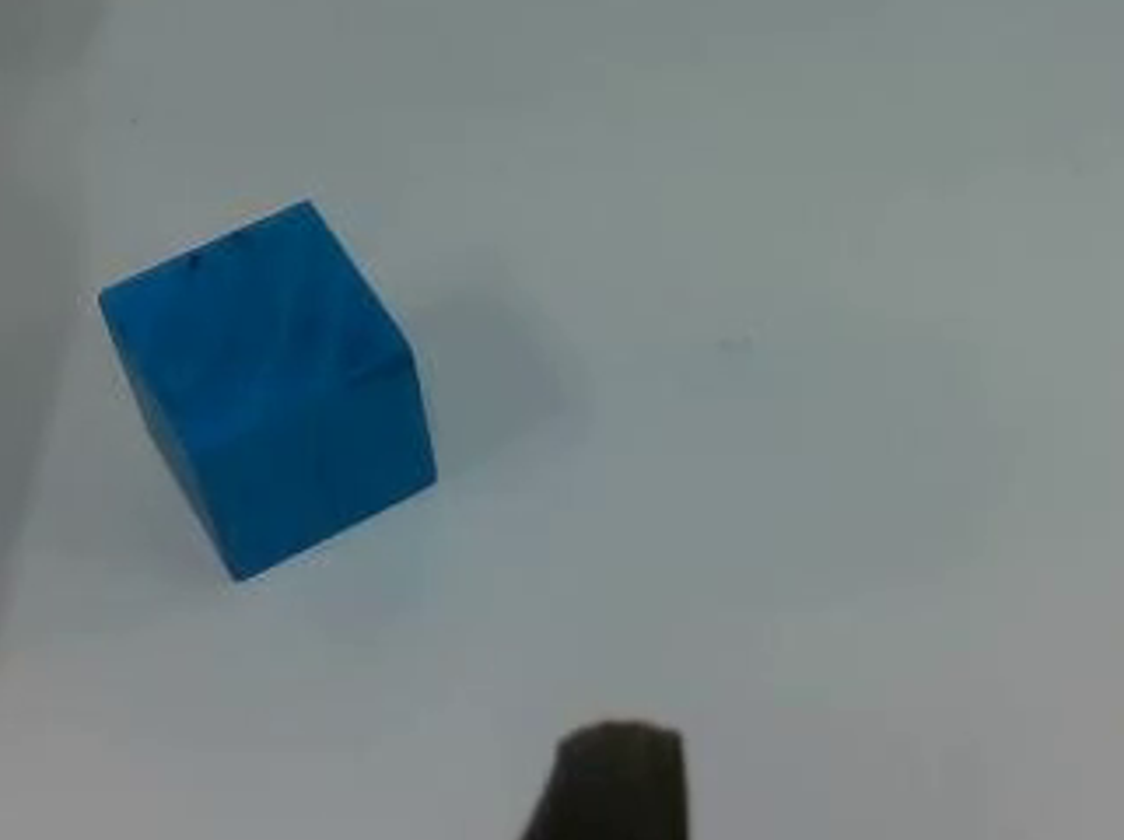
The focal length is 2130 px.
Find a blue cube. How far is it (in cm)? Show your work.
Position in the image: (267, 390)
Opposite edges: (207, 242), (349, 527)
Apparent span = sqrt((349 - 207)^2 + (527 - 242)^2) = 318 px
True span: about 6.8 cm
Depth = focal length * true span / apparent span = 2130 * 6.8 / 318 = 45.5 cm
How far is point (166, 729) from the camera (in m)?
0.43
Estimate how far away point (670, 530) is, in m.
0.46
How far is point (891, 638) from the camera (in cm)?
43.9
